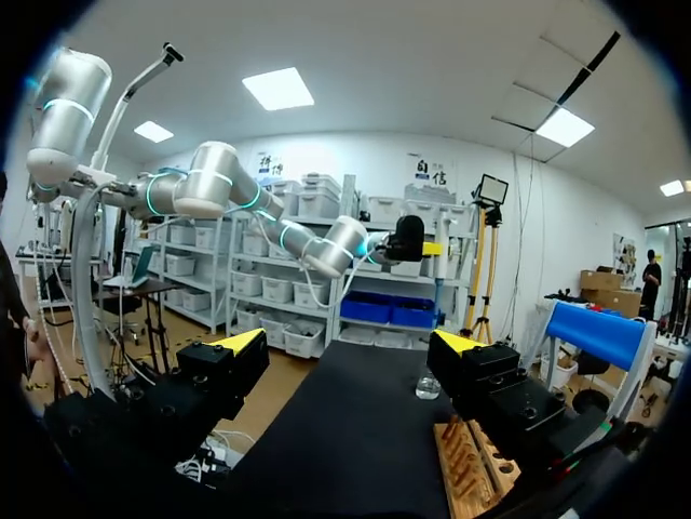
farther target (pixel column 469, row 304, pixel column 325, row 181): pixel column 325, row 181
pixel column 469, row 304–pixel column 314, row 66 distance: 2.41 m
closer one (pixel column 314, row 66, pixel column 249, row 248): pixel column 314, row 66
